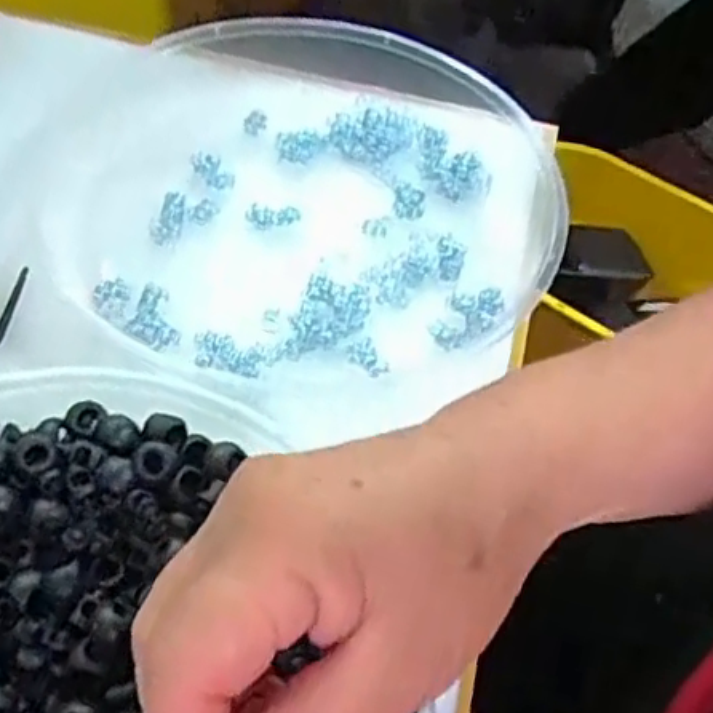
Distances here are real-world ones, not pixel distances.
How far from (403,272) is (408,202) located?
51 millimetres

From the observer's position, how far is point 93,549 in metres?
0.298

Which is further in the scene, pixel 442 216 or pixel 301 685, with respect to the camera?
pixel 442 216

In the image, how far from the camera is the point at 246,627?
0.189 m

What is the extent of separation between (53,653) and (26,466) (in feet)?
0.205

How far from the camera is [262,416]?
0.368 meters

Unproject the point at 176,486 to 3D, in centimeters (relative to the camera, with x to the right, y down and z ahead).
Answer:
(-6.2, 4.5, 30.6)

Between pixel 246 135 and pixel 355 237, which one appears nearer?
pixel 355 237

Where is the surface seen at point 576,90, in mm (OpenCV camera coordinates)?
(310, -376, 1265)

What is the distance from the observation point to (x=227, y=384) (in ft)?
1.215

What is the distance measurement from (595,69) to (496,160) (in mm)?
817

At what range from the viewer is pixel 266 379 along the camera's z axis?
375 mm

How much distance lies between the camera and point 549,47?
1.159 m

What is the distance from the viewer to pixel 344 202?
44.6 cm

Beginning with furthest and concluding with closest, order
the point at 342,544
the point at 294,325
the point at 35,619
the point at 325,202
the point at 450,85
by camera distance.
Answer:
1. the point at 450,85
2. the point at 325,202
3. the point at 294,325
4. the point at 35,619
5. the point at 342,544

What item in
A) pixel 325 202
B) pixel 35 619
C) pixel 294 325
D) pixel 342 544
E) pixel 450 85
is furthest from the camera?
pixel 450 85

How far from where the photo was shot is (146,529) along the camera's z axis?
11.79 inches

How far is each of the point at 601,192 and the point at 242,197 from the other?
1.372 ft

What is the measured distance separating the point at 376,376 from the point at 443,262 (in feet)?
0.257

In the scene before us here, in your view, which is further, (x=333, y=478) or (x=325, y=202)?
(x=325, y=202)

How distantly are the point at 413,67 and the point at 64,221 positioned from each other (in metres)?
0.212

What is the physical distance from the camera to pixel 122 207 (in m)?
0.421

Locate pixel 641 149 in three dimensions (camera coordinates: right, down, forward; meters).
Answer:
(0.448, -0.327, 1.420)
